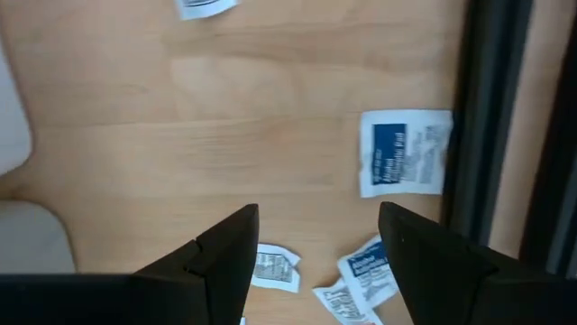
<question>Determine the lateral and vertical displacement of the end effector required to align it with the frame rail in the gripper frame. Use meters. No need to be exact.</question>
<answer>Adjust 0.09 metres right and 0.03 metres up.</answer>
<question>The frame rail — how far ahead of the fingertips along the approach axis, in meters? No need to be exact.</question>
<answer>0.05 metres more.</answer>
